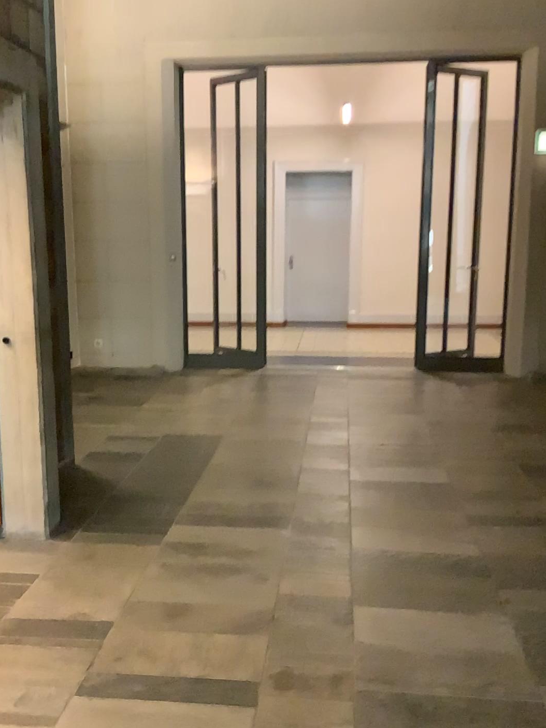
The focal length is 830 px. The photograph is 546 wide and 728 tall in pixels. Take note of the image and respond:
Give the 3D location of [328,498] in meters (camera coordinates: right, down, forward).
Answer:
(0.30, 0.73, 4.52)

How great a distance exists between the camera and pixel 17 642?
295cm

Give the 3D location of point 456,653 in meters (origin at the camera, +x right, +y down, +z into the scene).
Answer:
(0.64, 1.00, 2.88)

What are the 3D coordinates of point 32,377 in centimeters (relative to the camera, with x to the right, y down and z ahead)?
(-114, 7, 388)

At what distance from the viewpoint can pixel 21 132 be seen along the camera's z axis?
12.1ft

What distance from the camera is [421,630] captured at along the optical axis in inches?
120

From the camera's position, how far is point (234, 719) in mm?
2487

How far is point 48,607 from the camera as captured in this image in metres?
3.23

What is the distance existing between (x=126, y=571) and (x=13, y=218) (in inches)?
65.6

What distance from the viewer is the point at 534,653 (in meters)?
2.90

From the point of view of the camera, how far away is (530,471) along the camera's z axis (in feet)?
16.3

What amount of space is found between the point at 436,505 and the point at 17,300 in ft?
7.77

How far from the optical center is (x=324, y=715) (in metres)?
2.51

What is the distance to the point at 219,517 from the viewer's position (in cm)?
423

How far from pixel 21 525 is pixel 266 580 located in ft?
4.22
